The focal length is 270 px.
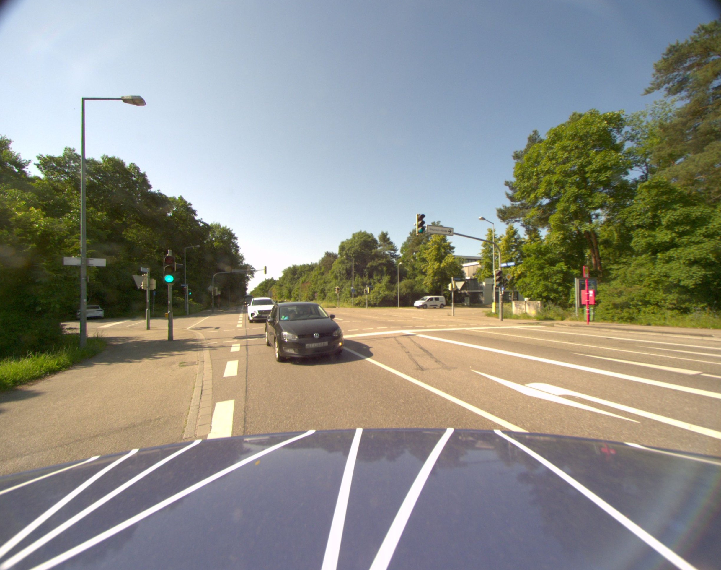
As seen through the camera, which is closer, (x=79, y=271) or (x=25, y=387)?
(x=25, y=387)

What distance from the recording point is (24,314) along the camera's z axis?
818 cm

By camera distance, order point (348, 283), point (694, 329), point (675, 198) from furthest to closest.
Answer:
point (348, 283) → point (675, 198) → point (694, 329)

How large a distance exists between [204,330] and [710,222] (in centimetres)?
2670

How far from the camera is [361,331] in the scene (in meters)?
12.3

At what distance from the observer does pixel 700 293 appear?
571 inches

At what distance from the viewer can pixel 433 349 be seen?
310 inches

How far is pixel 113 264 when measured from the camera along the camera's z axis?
2859cm

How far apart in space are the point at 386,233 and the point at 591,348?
48822 mm

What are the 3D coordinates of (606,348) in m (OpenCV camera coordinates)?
(7.42, 1.92, 8.07)

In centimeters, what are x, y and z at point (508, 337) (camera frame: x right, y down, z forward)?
(571, 203, 1031)

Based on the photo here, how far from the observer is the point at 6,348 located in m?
7.03

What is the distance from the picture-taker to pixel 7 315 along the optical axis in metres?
8.08

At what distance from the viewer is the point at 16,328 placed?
749 centimetres

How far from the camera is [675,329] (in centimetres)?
1266

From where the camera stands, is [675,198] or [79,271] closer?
[79,271]

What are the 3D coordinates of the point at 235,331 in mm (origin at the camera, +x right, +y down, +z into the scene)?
(-6483, 2436, 13804)

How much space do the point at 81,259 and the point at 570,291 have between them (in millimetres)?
27003

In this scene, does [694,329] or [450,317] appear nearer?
[694,329]

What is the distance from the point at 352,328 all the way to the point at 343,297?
4248cm

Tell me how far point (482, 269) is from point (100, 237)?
5392 cm

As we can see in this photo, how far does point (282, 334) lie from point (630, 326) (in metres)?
18.5

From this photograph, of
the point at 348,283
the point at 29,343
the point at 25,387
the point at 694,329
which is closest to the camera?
the point at 25,387
